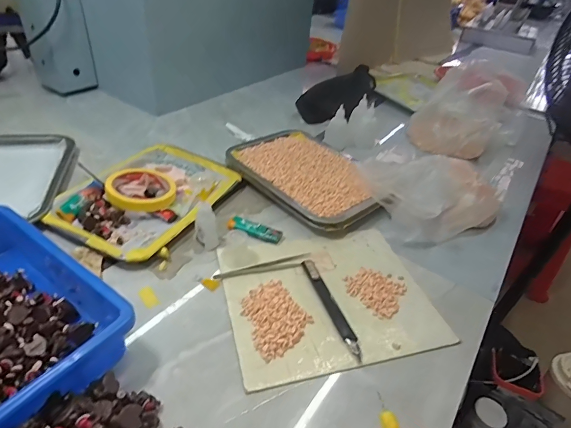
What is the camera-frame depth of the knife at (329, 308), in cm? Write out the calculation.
Edge pixels: (303, 260), (361, 359)
True size across the line of sight ≈ 13.4 cm
Size in pixels = √((361 − 303)² + (359 − 260)²) = 115 px
Focal length ≈ 370 px
Depth = focal length × true size / size in pixels = 370 × 13.4 / 115 = 43.1 cm
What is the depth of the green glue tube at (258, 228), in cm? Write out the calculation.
Edge pixels: (228, 221), (281, 239)
True size across the line of sight ≈ 7.9 cm
Size in pixels = √((281 − 228)² + (239 − 221)²) = 56 px
Depth = focal length × true size / size in pixels = 370 × 7.9 / 56 = 52.2 cm
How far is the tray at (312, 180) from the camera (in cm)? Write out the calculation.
Edge pixels: (250, 140), (364, 216)
True size across the line of sight ≈ 23.1 cm
Size in pixels = √((364 − 250)² + (216 − 140)²) = 137 px
Depth = focal length × true size / size in pixels = 370 × 23.1 / 137 = 62.4 cm
